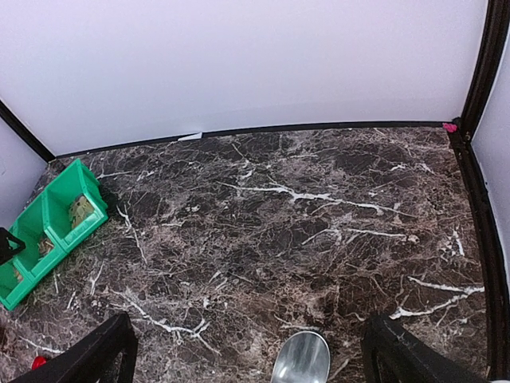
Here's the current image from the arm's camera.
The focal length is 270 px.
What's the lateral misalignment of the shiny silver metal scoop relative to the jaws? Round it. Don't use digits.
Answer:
right six centimetres
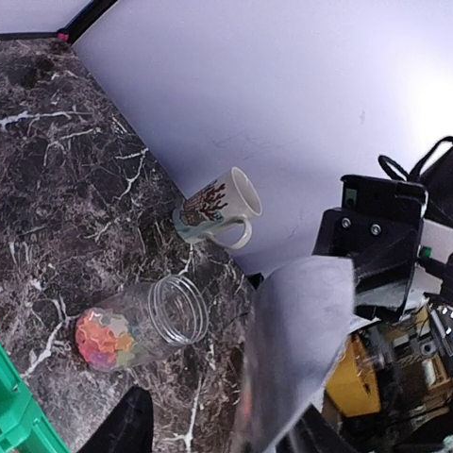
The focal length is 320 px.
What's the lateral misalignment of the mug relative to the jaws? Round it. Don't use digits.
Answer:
right three centimetres
